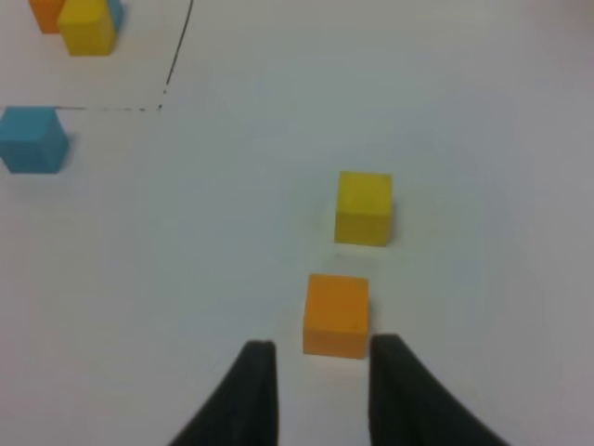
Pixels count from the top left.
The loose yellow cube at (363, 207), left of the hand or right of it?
right
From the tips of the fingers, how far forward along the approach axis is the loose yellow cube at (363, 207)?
approximately 286 mm
